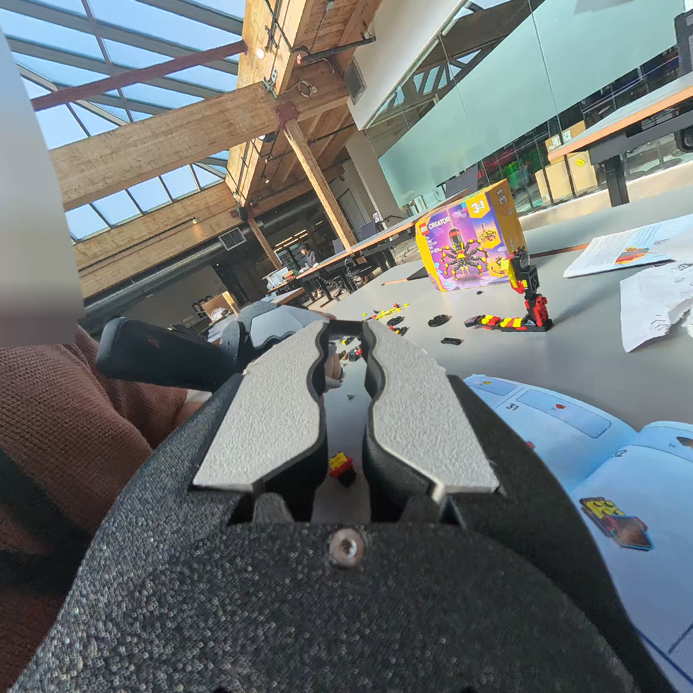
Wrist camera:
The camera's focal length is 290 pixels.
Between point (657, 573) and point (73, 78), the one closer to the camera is point (657, 573).
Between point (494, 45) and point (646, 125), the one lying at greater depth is point (494, 45).
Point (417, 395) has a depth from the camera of 0.3 feet.
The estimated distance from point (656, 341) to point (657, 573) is 0.6 feet.
